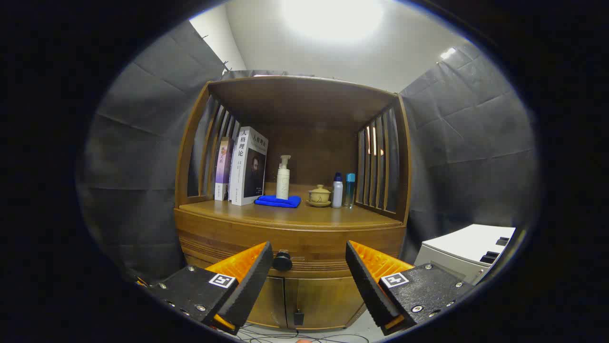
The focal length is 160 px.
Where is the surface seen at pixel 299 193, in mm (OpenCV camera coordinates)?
(-40, 74, 654)

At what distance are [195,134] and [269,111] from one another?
0.297 metres

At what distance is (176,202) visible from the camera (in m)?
0.260

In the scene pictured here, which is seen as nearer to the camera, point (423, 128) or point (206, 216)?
point (206, 216)

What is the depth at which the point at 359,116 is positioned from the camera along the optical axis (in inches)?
19.83

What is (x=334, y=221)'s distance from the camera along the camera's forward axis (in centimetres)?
33.5

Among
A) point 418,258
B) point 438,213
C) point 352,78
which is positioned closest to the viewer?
point 418,258

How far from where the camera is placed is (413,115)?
1.038m

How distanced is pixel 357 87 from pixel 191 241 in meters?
0.595

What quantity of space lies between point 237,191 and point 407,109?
1.520m

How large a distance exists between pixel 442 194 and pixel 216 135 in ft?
4.322

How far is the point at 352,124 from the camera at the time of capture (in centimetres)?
58.5

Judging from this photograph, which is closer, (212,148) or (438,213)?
(212,148)

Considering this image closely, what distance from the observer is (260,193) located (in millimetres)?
559

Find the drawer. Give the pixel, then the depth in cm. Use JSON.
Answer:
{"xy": [290, 240], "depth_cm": 27.3}

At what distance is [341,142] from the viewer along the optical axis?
67.9cm

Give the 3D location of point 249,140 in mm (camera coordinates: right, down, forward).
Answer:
(-185, -133, 450)

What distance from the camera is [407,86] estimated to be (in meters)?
1.025

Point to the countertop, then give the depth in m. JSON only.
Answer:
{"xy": [266, 214], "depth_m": 0.364}
